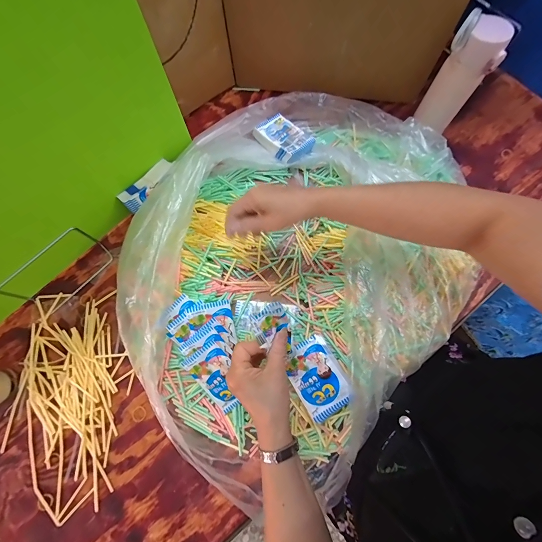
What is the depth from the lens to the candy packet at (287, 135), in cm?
56.8
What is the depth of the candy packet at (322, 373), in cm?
43.4
